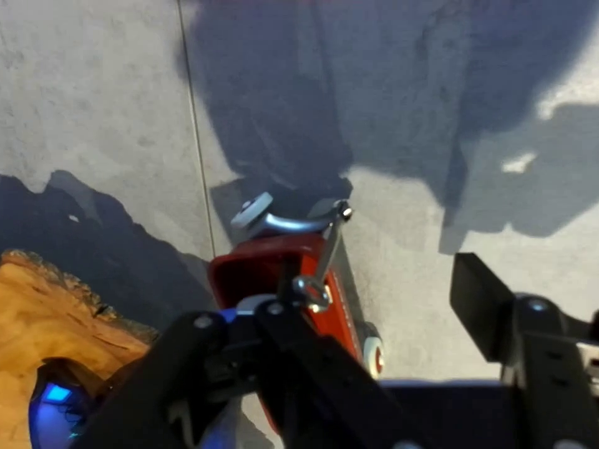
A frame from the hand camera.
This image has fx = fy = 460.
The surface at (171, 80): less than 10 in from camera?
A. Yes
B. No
A. Yes
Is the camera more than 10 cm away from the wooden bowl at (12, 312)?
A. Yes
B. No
A. Yes
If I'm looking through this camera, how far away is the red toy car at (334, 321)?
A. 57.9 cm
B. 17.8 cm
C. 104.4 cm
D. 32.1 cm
B. 17.8 cm
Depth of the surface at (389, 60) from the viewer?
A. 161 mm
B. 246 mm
A. 161 mm
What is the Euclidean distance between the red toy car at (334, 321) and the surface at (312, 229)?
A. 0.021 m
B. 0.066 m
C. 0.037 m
C. 0.037 m
